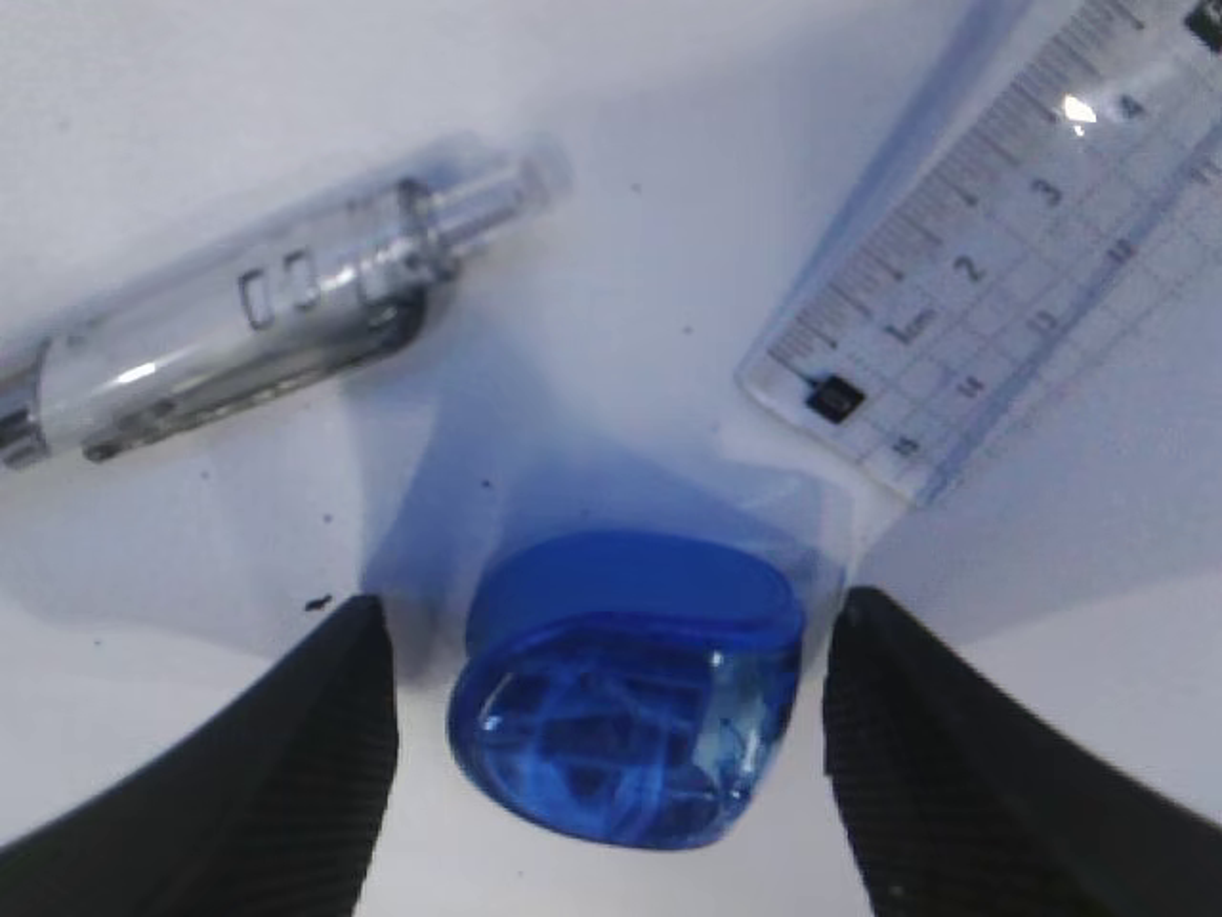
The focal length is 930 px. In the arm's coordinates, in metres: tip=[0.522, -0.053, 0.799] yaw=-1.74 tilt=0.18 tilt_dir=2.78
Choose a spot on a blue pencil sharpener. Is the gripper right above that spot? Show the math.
Blue pencil sharpener: pixel (621, 709)
Going straight down, the gripper lands at: (606, 618)
Error right in the picture ≈ 0.002 m
Error up in the picture ≈ 0.002 m
Picture right, in the arm's axes = (cos(yaw), sin(yaw)) = (cos(-1.74), sin(-1.74)) = (-0.168, -0.986)
Picture up, in the arm's axes = (-sin(yaw), cos(yaw)) = (0.986, -0.168)
Move = error right × picture right + error up × picture up = 0.002 × (-0.168, -0.986) + 0.002 × (0.986, -0.168) = (0.002, -0.002) m
New position = tip + move = (0.522, -0.053) + (0.002, -0.002) = (0.524, -0.055) m
Length of the move = √(0.002² + (-0.002)²) = 0.003 m
Lined up (within 0.02 m)? 0.003 < 0.02, so yes
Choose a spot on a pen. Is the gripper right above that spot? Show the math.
Pen: pixel (270, 335)
Going straight down, the gripper lands at: (606, 618)
Error right in the picture ≈ -0.034 m
Error up in the picture ≈ 0.043 m
Picture right, in the arm's axes = (cos(yaw), sin(yaw)) = (cos(-1.74), sin(-1.74)) = (-0.168, -0.986)
Picture up, in the arm's axes = (-sin(yaw), cos(yaw)) = (0.986, -0.168)
Move = error right × picture right + error up × picture up = -0.034 × (-0.168, -0.986) + 0.043 × (0.986, -0.168) = (0.048, 0.026) m
New position = tip + move = (0.522, -0.053) + (0.048, 0.026) = (0.570, -0.027) m
Length of the move = √(0.048² + 0.026²) = 0.055 m
Lined up (within 0.02 m)? 0.055 ≥ 0.02, so no
